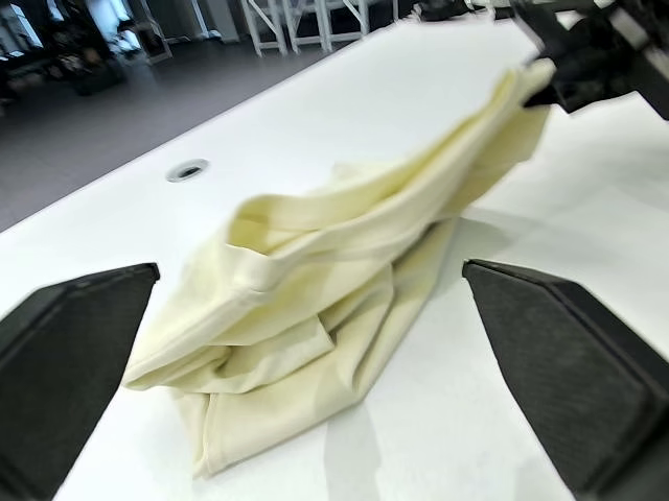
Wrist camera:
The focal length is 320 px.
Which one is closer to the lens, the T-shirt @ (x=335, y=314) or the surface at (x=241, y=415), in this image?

surface at (x=241, y=415)

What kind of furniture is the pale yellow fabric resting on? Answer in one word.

Table

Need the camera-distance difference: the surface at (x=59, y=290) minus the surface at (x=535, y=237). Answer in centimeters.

-16.7

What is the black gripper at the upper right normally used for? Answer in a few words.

Grasping and moving objects

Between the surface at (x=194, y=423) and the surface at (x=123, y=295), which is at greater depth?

surface at (x=194, y=423)

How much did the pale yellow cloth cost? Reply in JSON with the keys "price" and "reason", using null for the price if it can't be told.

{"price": null, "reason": "The photo doesn't show what the cloth cost."}

